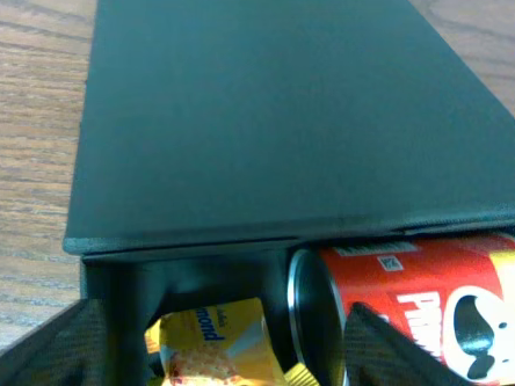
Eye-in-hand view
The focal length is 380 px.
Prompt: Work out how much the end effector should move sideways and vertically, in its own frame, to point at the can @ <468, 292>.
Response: 0.099 m right / 0.031 m down.

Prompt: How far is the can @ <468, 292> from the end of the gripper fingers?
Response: 0.113 m.

